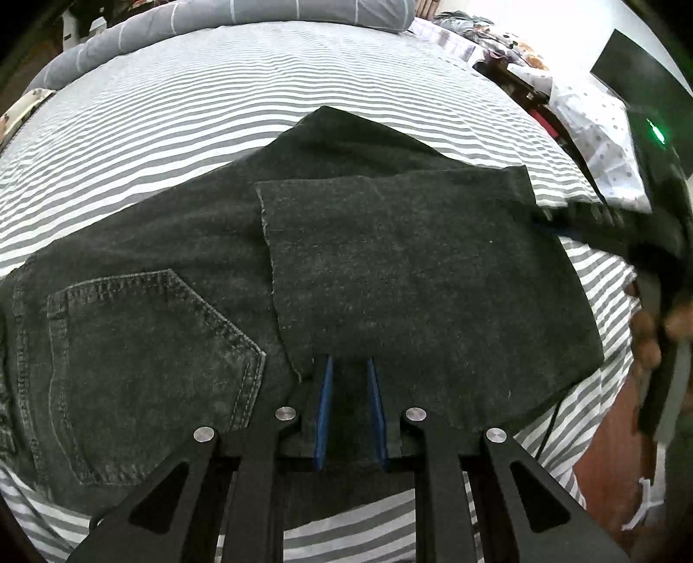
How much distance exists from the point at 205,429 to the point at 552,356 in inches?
8.24

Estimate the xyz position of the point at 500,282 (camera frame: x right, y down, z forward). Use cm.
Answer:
(10.3, -0.7, 15.9)

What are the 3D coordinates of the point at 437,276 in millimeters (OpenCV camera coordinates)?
(51, -9, 146)

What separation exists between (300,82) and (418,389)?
1.086ft

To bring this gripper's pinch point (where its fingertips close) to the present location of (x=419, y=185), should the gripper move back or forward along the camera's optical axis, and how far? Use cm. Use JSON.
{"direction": "forward", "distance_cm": 4.0}

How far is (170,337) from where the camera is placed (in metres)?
0.102

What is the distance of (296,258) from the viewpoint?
12.8cm

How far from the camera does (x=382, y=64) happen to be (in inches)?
13.08

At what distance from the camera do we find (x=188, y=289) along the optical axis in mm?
110

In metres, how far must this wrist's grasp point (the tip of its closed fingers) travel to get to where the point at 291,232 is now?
0.071

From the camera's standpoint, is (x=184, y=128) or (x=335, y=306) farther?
(x=184, y=128)

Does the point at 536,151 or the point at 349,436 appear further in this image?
the point at 536,151

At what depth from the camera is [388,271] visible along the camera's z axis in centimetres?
13.7

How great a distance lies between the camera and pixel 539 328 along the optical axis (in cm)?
15.4

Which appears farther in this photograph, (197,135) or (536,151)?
(536,151)

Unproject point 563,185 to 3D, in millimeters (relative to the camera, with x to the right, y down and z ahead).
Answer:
(342, -169, 293)

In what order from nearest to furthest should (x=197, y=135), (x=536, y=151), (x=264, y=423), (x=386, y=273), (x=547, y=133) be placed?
(x=264, y=423) < (x=386, y=273) < (x=197, y=135) < (x=536, y=151) < (x=547, y=133)

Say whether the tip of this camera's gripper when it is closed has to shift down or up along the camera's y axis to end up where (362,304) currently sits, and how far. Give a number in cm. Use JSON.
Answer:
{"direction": "up", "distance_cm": 2.9}

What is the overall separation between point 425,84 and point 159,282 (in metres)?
0.454

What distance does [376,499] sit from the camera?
0.103 metres

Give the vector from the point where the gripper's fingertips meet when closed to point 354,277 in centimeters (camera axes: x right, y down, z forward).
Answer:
(0.4, -4.2, 0.0)

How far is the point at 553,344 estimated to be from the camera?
0.152m

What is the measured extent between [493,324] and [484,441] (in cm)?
9.8

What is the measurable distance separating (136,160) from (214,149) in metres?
0.077

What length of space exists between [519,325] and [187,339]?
193 mm

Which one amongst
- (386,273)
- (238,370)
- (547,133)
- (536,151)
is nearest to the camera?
(238,370)

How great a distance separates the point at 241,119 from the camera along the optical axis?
0.188 m
